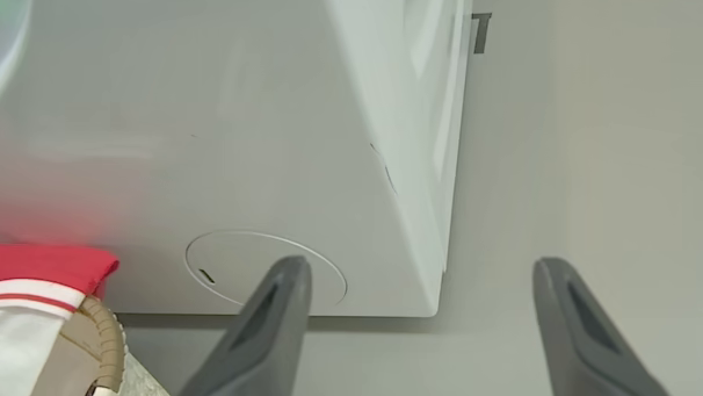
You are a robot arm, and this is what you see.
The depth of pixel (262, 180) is 28.4 cm.
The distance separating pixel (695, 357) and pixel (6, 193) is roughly 44.0 cm.
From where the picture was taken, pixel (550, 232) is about 47.4 cm away.
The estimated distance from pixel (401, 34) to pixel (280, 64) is 11.6 cm.
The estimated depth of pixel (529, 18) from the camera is 71.8 cm.
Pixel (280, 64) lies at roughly 24.1 cm from the camera.
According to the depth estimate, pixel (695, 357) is 35.6 cm from the camera.
